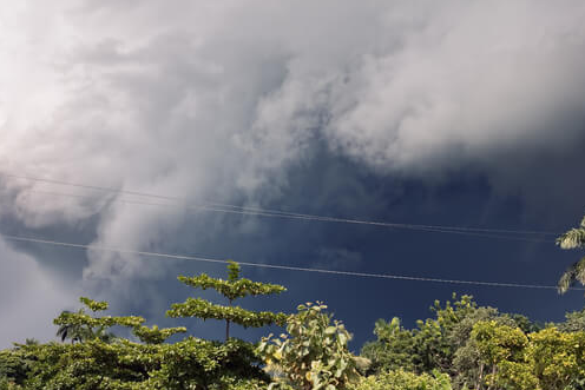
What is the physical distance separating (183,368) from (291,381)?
5304mm

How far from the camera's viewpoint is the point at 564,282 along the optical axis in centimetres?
4285

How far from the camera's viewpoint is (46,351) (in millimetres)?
39355

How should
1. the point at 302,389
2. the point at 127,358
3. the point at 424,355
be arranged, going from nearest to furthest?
1. the point at 302,389
2. the point at 127,358
3. the point at 424,355

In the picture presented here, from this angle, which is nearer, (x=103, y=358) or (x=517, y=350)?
(x=517, y=350)

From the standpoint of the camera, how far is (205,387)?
35.1 m

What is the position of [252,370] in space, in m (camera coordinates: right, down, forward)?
(-1.80, 8.57, 35.92)

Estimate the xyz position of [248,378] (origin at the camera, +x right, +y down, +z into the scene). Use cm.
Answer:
(-200, 882, 3536)

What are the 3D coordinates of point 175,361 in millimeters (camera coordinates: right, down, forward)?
(-5303, 7626, 34232)

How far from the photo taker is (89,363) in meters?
38.2

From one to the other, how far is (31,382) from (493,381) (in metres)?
25.3

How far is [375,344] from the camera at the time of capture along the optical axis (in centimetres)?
6691

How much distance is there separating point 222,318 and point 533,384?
1593 cm

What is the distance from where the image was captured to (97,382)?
3871cm

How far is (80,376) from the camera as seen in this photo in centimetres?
3921

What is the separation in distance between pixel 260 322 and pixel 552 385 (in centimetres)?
1463

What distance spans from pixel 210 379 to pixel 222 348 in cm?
164

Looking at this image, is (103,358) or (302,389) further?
(103,358)

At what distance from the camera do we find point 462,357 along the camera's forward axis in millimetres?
54185

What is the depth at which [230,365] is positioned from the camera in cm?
3533

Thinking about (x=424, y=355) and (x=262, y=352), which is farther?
(x=424, y=355)

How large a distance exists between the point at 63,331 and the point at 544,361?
229 feet

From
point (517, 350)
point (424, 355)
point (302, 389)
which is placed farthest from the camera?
point (424, 355)
